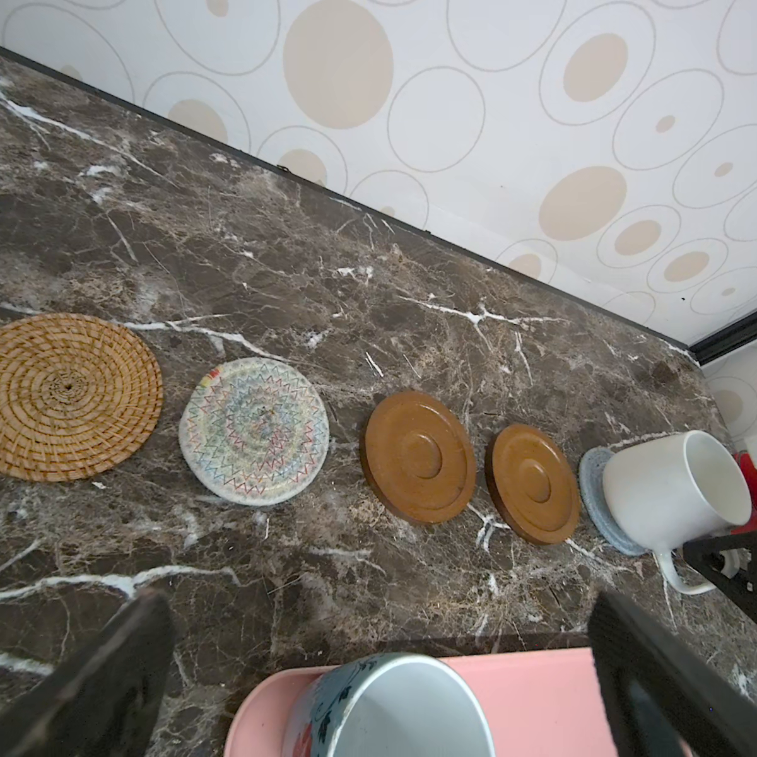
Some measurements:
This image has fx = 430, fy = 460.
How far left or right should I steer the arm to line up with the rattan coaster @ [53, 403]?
Left: 196 mm
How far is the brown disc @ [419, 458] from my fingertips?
271 mm
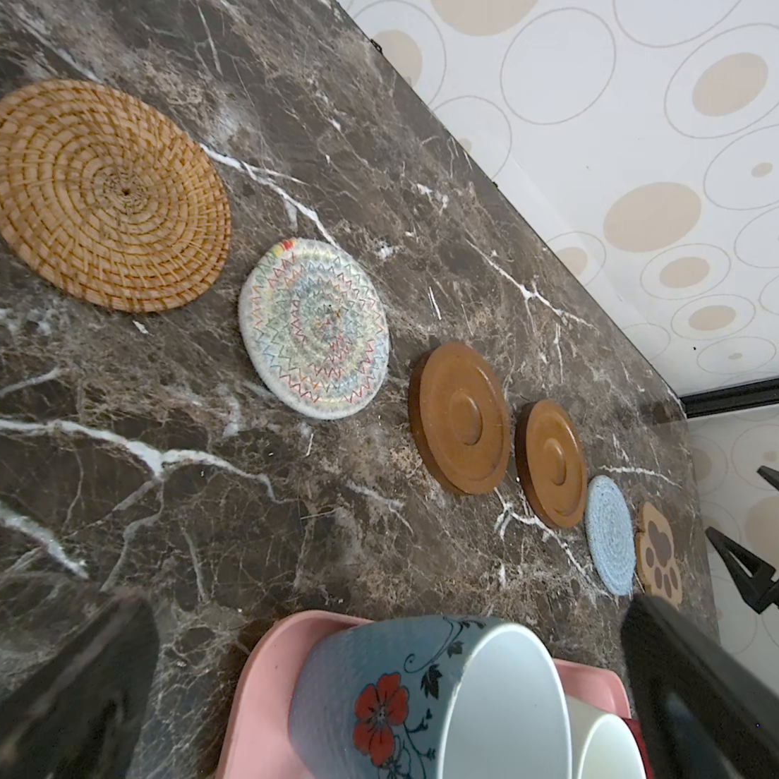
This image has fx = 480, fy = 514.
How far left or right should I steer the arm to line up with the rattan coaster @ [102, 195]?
Left: 129 mm
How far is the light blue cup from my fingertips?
88 mm
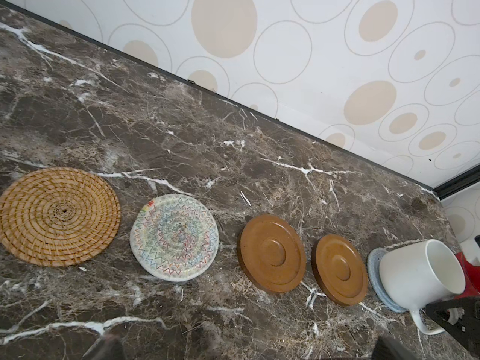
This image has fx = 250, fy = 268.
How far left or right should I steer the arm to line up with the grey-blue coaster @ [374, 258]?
Right: 234 mm
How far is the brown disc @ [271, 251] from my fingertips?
275 mm
